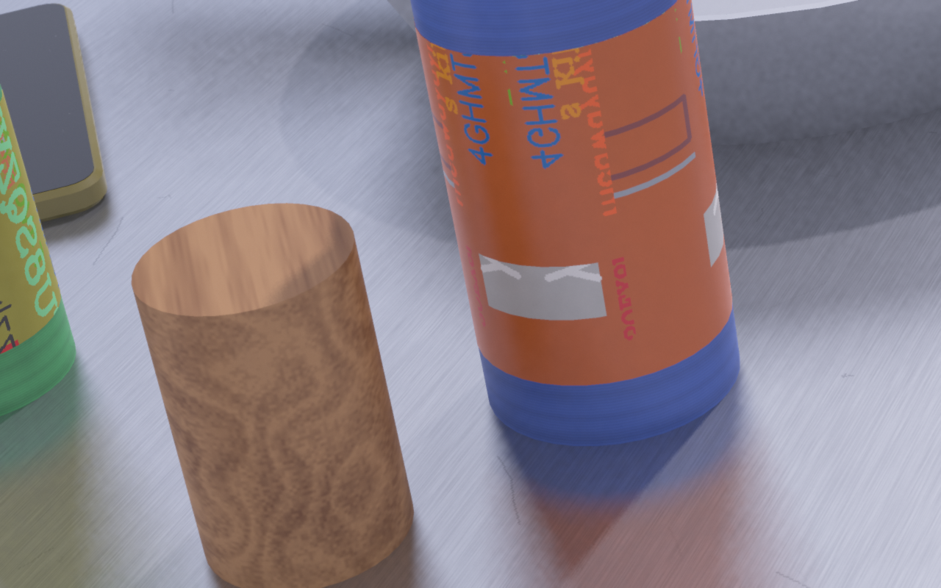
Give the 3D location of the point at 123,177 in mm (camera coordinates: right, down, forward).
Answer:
(-94, -31, 667)

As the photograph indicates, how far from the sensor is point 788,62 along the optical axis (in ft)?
1.944

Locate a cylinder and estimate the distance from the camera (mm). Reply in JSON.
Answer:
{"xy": [276, 395], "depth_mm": 464}

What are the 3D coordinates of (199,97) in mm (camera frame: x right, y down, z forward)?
(-77, -56, 705)

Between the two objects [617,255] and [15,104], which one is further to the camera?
[15,104]

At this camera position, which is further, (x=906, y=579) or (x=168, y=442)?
(x=168, y=442)

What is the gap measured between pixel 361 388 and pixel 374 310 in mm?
105

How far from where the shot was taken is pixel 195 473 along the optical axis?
48.1cm

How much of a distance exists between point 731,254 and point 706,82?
0.051 m

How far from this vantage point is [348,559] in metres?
0.485

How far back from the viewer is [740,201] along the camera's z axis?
596 millimetres

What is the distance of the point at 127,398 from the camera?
563mm

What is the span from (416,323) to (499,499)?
7.9 cm

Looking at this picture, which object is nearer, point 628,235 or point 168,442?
point 628,235

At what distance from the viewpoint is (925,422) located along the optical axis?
50.0 cm

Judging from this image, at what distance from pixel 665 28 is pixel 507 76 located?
0.032 m

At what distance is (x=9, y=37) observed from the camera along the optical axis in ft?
2.457

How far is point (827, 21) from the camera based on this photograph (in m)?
0.580
